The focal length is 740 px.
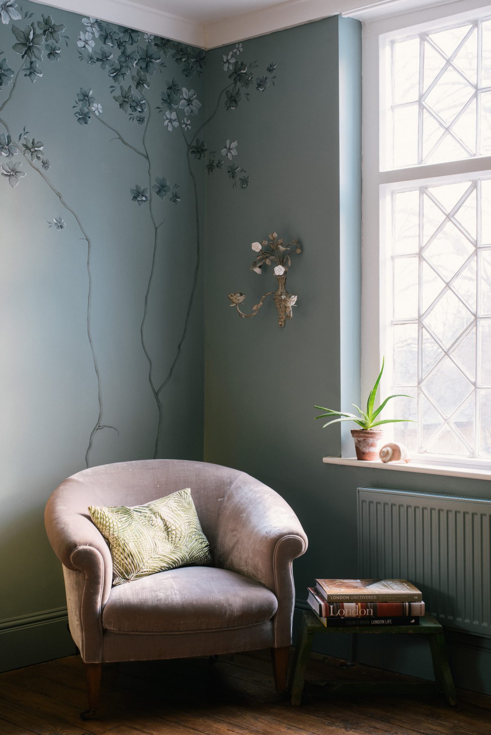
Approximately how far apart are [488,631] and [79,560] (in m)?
1.41

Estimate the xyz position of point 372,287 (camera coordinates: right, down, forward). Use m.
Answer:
(0.53, -0.33, 3.05)

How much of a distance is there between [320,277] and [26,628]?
71.4 inches

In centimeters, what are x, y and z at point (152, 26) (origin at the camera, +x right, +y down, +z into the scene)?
(-41, -149, 320)

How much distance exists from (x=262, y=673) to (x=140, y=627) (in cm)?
67

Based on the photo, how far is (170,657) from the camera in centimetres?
232

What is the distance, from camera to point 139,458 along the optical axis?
10.6ft

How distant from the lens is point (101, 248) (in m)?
3.09

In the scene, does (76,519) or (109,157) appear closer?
(76,519)

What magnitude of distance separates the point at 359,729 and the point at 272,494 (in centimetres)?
86

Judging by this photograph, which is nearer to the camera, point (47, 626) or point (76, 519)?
point (76, 519)

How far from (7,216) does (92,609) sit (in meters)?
1.49

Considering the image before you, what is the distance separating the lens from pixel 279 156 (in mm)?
3160

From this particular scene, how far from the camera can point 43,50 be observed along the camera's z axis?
9.49 feet

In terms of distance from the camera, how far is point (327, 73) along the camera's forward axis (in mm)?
2996

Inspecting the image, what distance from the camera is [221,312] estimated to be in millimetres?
3402

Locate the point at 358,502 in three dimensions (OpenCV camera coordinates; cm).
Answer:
(44, 52, 285)

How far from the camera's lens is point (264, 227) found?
10.5 feet

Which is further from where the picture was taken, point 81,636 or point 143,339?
point 143,339

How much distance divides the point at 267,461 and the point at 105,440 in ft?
2.32

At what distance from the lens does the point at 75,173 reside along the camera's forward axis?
3002 millimetres
